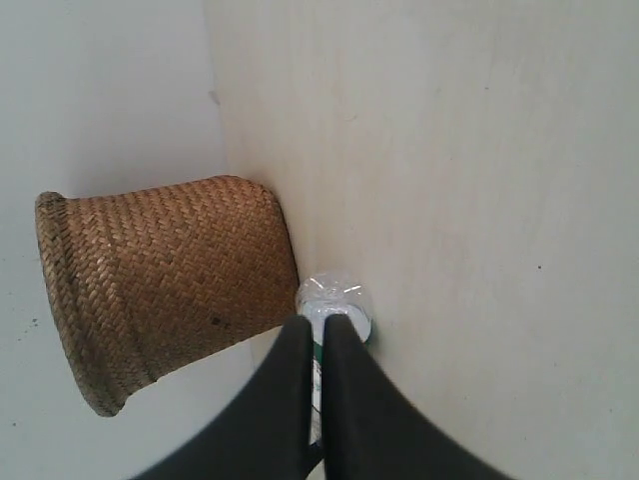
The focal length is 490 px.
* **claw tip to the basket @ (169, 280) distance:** 397 millimeters
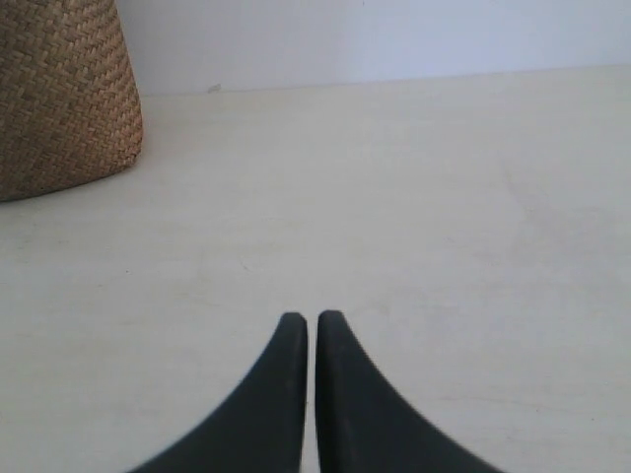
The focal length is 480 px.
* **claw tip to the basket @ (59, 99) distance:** 419 millimeters
